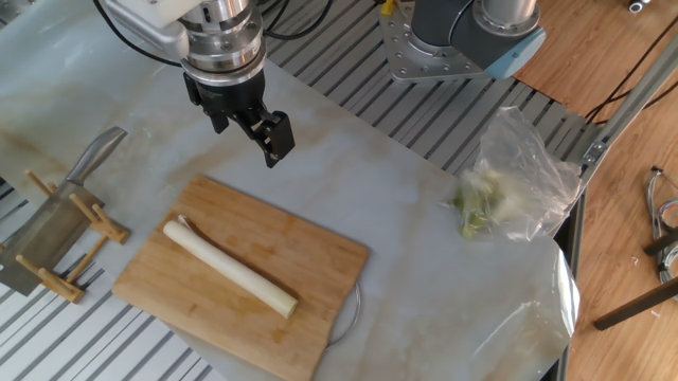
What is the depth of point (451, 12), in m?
0.904
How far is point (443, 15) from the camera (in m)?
0.916
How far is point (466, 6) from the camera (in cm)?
88.9
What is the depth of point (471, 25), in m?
0.877
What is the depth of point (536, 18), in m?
0.828
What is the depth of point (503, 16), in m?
0.805
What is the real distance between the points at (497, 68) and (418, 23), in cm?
19.6
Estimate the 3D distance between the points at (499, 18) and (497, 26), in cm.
1.7
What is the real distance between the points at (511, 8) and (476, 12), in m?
0.075
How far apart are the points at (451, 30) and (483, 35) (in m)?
0.080
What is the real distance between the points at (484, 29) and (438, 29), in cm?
12.4
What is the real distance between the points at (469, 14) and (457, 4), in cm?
3.2
